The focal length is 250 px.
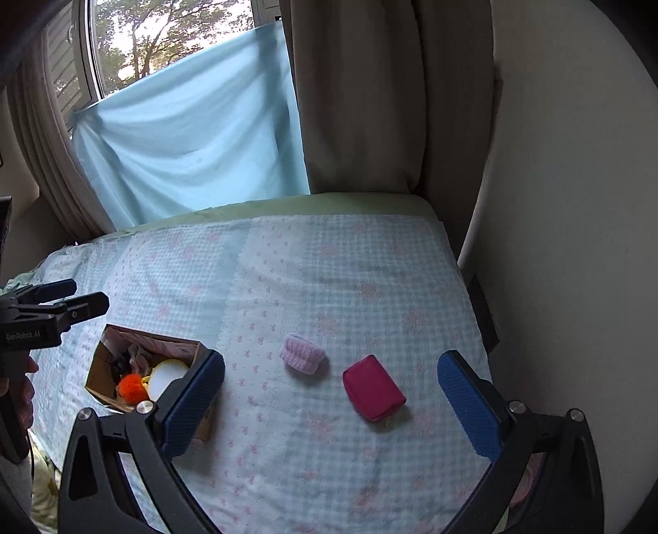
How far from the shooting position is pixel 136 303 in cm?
58.7

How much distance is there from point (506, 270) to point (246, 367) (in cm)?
67.5

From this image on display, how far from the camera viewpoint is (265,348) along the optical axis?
478 millimetres

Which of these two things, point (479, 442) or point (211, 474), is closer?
point (479, 442)

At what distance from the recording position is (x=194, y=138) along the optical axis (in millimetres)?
813

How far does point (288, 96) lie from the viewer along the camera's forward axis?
2.363ft

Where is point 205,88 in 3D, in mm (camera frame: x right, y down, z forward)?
(-469, -729, 658)

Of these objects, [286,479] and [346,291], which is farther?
[346,291]

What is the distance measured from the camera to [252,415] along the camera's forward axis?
393mm

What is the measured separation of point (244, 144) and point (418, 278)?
0.824 m

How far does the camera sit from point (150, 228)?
81.4cm

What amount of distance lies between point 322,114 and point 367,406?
0.710 metres

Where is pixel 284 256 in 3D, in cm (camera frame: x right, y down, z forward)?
(-11.2, -6.1, 62.5)

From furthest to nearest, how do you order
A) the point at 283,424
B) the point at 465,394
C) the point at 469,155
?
1. the point at 469,155
2. the point at 283,424
3. the point at 465,394

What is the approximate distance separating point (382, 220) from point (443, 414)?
0.505 m

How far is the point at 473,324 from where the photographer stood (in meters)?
0.439

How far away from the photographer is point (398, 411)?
0.370 m

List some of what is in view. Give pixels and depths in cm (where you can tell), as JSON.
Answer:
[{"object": "pink knit roll", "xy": [303, 354], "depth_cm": 41.2}, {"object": "cardboard box", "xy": [103, 372]}]
